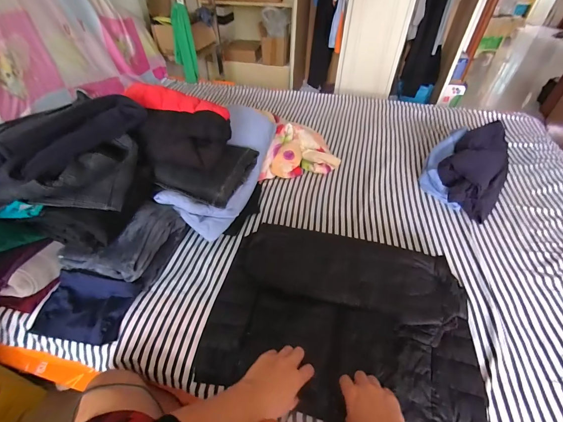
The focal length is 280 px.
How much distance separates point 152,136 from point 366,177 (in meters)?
0.739

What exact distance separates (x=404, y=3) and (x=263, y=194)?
1528 mm

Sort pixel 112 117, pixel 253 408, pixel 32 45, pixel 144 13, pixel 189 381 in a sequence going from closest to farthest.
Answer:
1. pixel 253 408
2. pixel 189 381
3. pixel 112 117
4. pixel 32 45
5. pixel 144 13

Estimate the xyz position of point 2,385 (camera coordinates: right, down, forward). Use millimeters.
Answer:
(-747, 468, 737)

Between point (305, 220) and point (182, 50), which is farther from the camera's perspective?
point (182, 50)

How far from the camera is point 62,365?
0.693 meters

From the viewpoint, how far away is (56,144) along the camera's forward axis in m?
0.548

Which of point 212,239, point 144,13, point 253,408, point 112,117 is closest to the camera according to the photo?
point 253,408

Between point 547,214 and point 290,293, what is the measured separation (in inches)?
34.40

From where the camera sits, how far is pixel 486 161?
2.999ft

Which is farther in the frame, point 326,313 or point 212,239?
point 212,239

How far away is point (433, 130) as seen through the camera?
134.9 cm

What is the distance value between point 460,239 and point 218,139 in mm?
755

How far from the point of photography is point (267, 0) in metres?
1.985

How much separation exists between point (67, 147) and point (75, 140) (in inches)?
0.93

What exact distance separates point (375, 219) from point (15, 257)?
91.9 cm

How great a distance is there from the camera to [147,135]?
0.744 metres

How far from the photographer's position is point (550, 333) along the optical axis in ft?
2.100

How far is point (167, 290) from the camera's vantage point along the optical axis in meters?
0.695

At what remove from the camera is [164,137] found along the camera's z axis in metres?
0.766

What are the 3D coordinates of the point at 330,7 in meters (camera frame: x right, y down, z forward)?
(0.314, -1.303, 1.806)

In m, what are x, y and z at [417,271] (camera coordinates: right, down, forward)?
(0.328, 0.147, 0.692)

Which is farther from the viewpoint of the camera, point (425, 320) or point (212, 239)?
point (212, 239)
